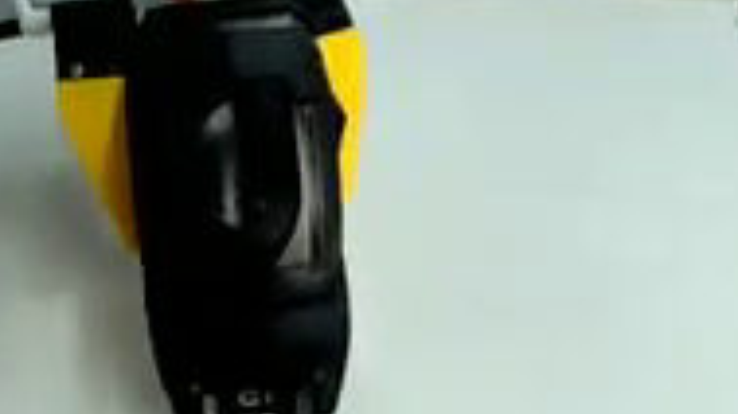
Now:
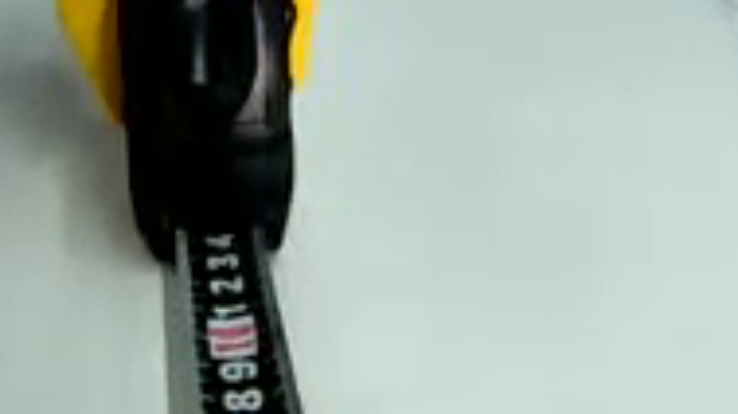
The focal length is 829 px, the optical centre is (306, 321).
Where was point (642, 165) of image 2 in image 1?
[724, 258]
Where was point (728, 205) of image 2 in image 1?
out of view
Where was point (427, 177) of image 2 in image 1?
[494, 290]
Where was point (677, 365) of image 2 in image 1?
out of view
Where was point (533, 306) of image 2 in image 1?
out of view
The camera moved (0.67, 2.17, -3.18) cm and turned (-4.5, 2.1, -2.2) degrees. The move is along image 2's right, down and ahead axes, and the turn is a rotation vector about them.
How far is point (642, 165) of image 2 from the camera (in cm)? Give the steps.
Match in image 1: (724, 258)
Lens distortion: too large to triangulate
Depth by eye ≈ 28.2 cm
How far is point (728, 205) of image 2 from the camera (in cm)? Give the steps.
Match in image 1: out of view, so can't triangulate
Depth by eye ≈ 26.5 cm
